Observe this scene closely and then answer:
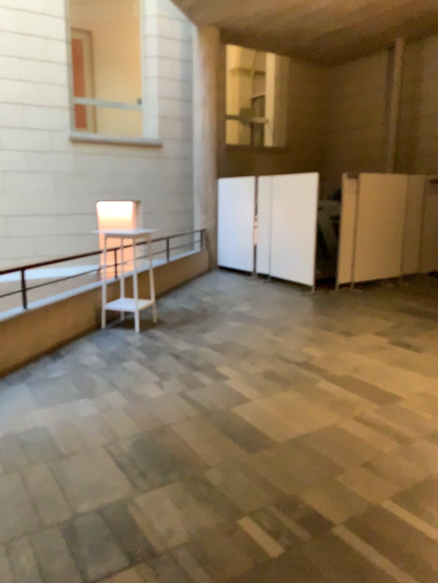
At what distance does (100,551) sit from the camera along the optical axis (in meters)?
2.15

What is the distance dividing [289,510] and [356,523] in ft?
1.08

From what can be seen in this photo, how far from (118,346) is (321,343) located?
2.11m

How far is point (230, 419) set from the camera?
3412 millimetres

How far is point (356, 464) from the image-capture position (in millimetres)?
2857

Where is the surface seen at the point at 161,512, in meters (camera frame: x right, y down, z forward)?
(-0.29, 1.16, 2.43)

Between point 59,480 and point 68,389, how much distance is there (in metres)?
1.27

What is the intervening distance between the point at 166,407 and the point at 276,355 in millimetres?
1475

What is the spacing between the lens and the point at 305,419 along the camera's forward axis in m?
3.42

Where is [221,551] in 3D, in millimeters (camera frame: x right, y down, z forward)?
(15, 1214, 2168)

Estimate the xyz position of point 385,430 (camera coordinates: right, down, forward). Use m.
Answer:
(1.15, 1.00, 3.27)

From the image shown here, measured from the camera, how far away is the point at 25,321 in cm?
450

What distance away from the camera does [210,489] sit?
103 inches

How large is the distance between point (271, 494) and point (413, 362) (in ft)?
8.25

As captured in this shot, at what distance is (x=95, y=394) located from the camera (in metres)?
3.80

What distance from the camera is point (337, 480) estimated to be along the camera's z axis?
2703 mm

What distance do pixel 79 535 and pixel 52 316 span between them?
2849 millimetres

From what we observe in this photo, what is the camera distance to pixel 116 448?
301cm
